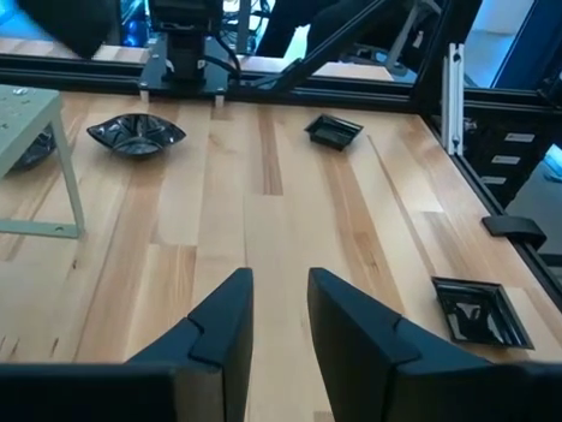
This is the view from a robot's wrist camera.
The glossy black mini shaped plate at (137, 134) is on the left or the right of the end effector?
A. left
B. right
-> A
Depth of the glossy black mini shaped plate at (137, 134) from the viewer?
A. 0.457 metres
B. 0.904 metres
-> A
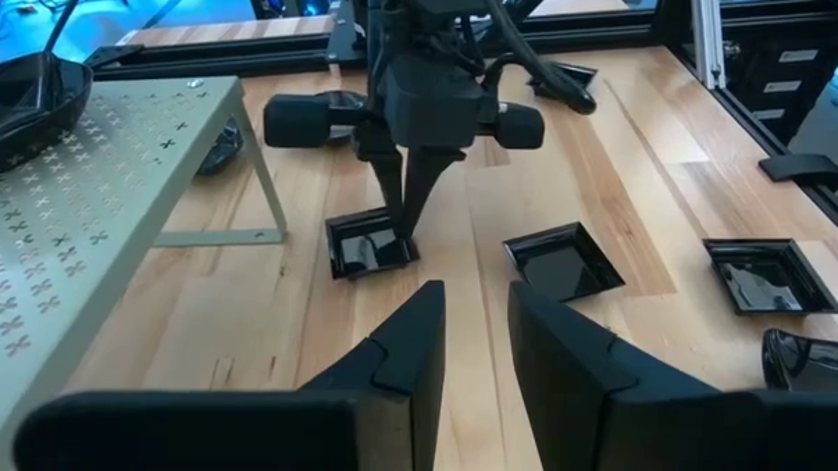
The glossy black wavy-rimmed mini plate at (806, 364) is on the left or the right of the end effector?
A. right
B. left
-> A
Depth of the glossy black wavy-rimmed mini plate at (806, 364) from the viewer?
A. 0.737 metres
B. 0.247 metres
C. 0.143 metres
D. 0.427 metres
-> B
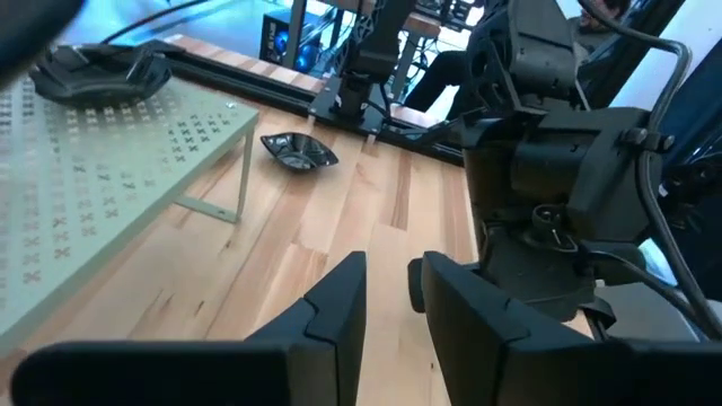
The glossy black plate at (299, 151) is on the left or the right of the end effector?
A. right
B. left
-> B
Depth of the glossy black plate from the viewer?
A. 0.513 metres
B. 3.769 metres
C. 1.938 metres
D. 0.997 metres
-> A
